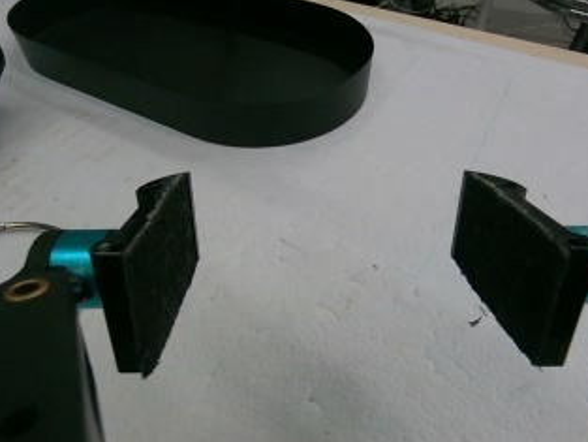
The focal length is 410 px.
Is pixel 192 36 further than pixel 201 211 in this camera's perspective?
Yes

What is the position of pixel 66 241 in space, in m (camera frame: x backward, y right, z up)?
(-0.082, -0.046, -0.004)

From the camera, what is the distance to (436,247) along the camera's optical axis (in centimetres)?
19.3

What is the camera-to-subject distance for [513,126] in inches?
10.23

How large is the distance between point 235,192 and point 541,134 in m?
0.194

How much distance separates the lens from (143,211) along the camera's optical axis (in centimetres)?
8.6

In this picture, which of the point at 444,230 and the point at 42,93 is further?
the point at 42,93

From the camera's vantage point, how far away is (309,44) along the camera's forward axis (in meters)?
0.332

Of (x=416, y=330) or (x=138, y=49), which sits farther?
(x=138, y=49)

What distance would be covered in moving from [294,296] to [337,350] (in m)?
0.030

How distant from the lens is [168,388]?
0.149 metres

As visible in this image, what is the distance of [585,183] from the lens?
22.3 cm

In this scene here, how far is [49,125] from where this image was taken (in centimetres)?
26.2

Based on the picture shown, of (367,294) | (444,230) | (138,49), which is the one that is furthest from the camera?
(138,49)

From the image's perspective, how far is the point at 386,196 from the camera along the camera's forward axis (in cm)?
21.7

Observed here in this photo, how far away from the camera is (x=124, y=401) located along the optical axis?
146 mm

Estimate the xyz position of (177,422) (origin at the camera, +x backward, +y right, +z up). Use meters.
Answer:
(-0.141, -0.040, -0.070)

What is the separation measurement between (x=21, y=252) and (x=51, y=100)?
5.50 inches

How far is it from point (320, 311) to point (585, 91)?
10.37 inches

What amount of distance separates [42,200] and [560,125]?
313 millimetres

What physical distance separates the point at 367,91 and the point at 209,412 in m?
0.230

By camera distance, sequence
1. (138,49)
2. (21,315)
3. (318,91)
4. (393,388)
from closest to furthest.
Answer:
1. (21,315)
2. (393,388)
3. (318,91)
4. (138,49)

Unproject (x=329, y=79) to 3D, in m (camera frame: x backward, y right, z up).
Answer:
(-0.298, 0.026, 0.103)
